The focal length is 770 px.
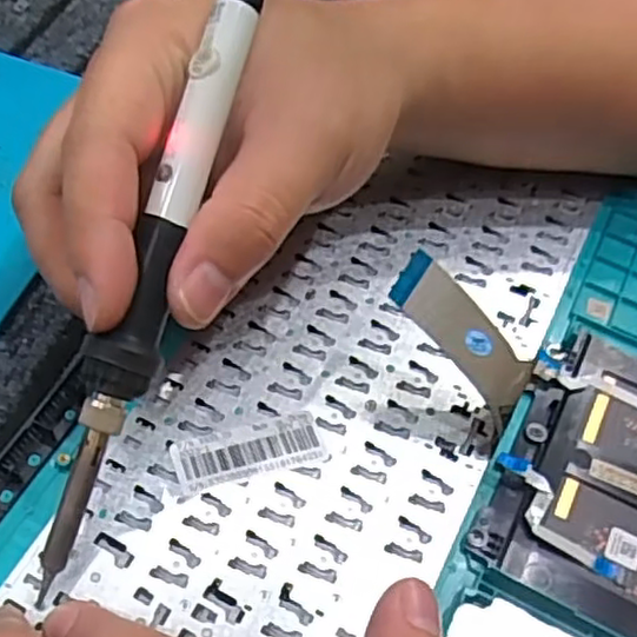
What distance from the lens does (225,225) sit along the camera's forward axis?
209 mm

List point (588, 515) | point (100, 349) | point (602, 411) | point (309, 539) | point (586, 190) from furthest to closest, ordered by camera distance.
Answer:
point (586, 190) → point (602, 411) → point (588, 515) → point (309, 539) → point (100, 349)

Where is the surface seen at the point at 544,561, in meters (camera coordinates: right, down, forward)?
(0.068, 0.074, 0.240)

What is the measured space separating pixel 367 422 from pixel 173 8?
14.0cm

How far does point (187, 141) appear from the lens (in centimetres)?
21.3

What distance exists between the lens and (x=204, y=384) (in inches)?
10.23

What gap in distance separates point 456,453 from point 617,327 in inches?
3.48

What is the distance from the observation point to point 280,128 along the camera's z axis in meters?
0.220

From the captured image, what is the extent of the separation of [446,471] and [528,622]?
0.168 ft

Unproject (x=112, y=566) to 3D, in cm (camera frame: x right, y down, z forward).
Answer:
(-6.1, 7.4, 21.7)

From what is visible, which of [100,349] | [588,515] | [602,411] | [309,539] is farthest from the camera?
[602,411]

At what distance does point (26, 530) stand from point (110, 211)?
0.101 metres

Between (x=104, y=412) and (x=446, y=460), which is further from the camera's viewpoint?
(x=446, y=460)

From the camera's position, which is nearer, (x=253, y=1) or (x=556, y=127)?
(x=253, y=1)

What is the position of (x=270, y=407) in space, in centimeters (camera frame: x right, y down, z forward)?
(-1.7, 3.1, 25.9)

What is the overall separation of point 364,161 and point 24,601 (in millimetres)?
165

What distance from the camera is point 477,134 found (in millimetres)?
303

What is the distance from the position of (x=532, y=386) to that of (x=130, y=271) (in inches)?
5.95

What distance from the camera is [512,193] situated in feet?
1.120

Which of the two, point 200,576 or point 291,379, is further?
point 291,379

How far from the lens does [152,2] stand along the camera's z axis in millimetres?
230

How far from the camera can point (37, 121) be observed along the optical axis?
32.6cm

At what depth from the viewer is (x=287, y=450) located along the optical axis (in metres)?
0.250
